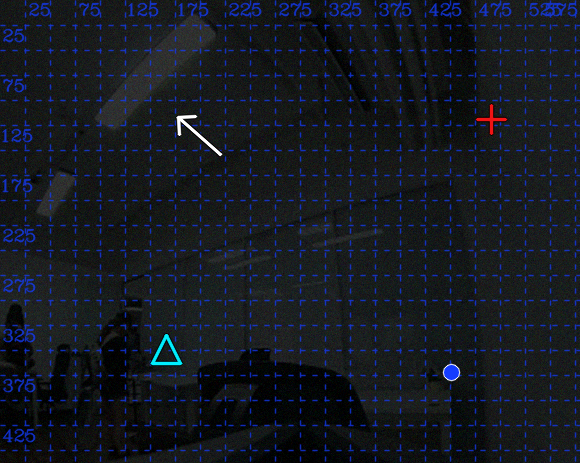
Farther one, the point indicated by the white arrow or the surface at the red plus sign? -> the point indicated by the white arrow
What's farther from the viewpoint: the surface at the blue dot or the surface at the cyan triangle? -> the surface at the cyan triangle
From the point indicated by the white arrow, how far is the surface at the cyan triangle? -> 2.79 m
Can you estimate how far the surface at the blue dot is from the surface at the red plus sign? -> 1.69 m
